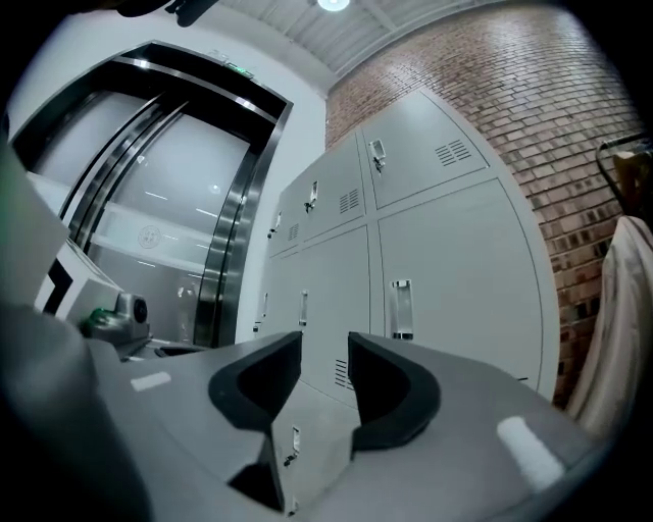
camera range to the point at column 302, row 258 (centimetres)	52.9
the point at column 203, row 300 camera range (centimetres)	67.7
the point at column 458, row 181 depth estimate (centimetres)	22.2
